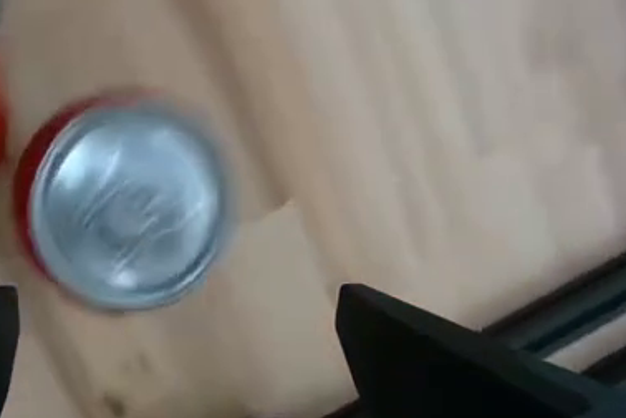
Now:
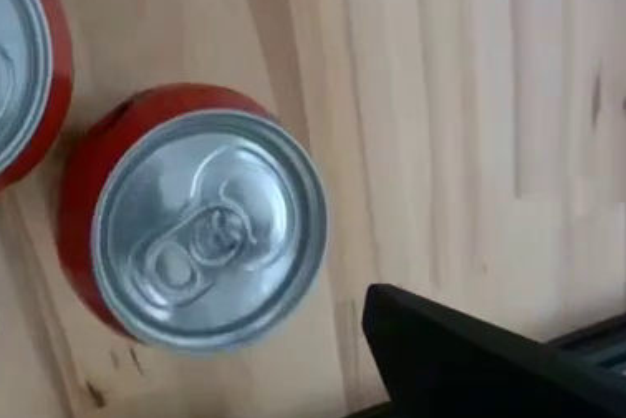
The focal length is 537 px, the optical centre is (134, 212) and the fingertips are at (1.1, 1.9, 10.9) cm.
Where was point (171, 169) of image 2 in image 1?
[92, 158]
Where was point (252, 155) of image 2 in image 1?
[156, 134]
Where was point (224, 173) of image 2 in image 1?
[135, 153]
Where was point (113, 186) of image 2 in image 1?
[46, 179]
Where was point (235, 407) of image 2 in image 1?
[249, 396]
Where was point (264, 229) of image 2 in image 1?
[180, 192]
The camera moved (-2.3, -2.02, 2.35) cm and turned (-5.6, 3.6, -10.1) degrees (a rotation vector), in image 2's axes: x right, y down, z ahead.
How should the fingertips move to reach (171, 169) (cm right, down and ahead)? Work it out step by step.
Match in image 1: (92, 158)
Lens distortion: small
With the camera's turn undone = (92, 158) rotated by (5.6, -3.6, 10.1) degrees = (72, 94)
Shift in x = 72 - 171 = -99 px
Pixels from centre = 72 - 134 = -62 px
Depth = (focal length · move right - pixels from centre · move ahead) / shift = (537 · (-2.3) - (-62) · 2.35) / (-99) = (-1235.1 - (-145.7)) / (-99) = -1089.4 / (-99) = 11.0 cm
Right of the camera = (x - centre x) · depth / focal length = (171 - 134) · 11.0 / 537 = 0.8 cm
Down from the camera = (y - centre y) · depth / focal length = (169 - 212) · 11.0 / 537 = -0.9 cm
From the fingertips = (right, down, depth) - fingertips = (0.8, -0.9, 11.0) - (1.1, 1.9, 10.9) = (-0.3, -2.8, 0.1) cm
If I closed now, would that point be between the fingertips? no
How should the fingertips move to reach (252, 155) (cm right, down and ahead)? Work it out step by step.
Match in image 1: (156, 134)
Lens distortion: small
With the camera's turn undone = (156, 134) rotated by (5.6, -3.6, 10.1) degrees = (141, 82)
Shift in x = 141 - 252 = -111 px
Pixels from centre = 141 - 134 = 7 px
Depth = (focal length · move right - pixels from centre · move ahead) / shift = (537 · (-2.3) - 7 · 2.35) / (-111) = (-1235.1 - 16.45) / (-111) = -1251.55 / (-111) = 11.3 cm
Right of the camera = (x - centre x) · depth / focal length = (252 - 134) · 11.3 / 537 = 2.5 cm
Down from the camera = (y - centre y) · depth / focal length = (155 - 212) · 11.3 / 537 = -1.2 cm
From the fingertips = (right, down, depth) - fingertips = (2.5, -1.2, 11.3) - (1.1, 1.9, 10.9) = (1.4, -3.1, 0.4) cm
If I closed now, would that point be between the fingertips? no
